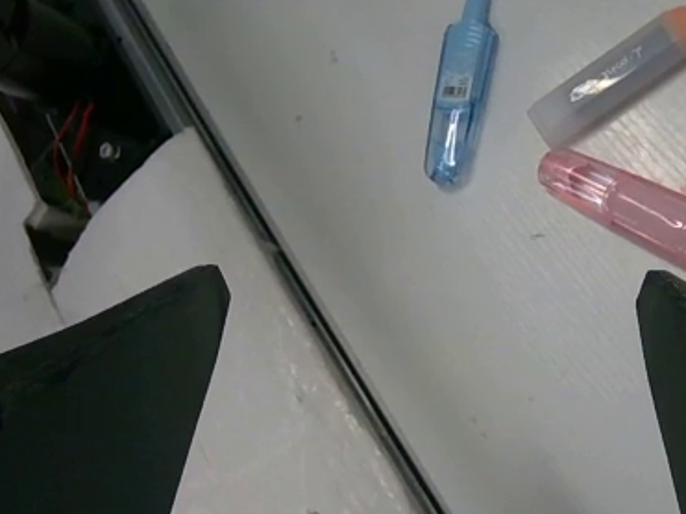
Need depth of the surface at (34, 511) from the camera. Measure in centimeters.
9.5 centimeters
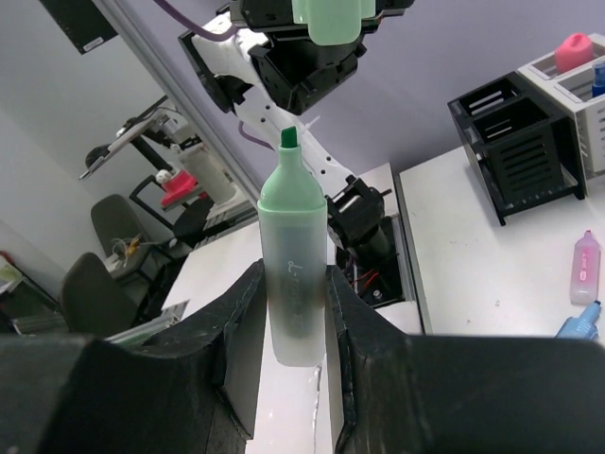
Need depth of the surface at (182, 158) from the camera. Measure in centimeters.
113.7 centimeters
